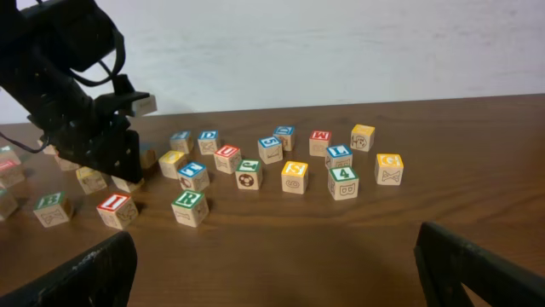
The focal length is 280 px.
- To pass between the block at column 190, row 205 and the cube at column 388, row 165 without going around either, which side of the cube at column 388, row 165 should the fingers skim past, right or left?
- Left.
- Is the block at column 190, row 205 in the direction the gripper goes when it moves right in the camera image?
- No.
